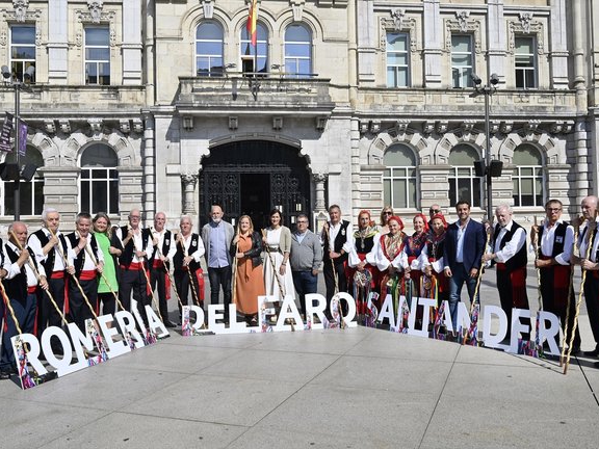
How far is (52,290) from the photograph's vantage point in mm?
7163

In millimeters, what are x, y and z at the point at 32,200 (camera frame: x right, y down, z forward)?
(-10483, -960, 20113)

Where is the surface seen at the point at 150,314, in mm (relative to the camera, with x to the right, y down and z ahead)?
(-2359, 1422, 8119)

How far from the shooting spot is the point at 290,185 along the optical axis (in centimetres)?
2068

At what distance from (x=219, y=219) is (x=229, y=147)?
434 inches

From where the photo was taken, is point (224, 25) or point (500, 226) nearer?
point (500, 226)

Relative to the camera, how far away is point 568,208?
74.1 feet

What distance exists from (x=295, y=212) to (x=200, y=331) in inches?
481

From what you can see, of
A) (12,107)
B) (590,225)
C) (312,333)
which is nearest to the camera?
(590,225)

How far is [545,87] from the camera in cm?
2257

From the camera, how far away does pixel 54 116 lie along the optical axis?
19616 millimetres

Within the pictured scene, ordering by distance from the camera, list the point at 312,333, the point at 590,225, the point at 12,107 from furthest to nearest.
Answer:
the point at 12,107
the point at 312,333
the point at 590,225

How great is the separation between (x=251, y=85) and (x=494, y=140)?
1060cm

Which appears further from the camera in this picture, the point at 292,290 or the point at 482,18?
the point at 482,18

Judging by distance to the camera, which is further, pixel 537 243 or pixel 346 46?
pixel 346 46

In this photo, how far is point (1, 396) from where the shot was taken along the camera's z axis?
5.51 meters

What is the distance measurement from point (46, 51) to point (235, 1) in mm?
7727

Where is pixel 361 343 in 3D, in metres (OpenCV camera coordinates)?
(0.93, 1.79, 7.79)

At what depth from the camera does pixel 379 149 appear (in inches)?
842

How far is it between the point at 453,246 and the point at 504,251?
35.5 inches

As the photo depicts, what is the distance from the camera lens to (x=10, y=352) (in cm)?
645

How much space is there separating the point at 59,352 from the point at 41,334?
43 centimetres

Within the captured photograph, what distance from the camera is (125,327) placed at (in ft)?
25.0
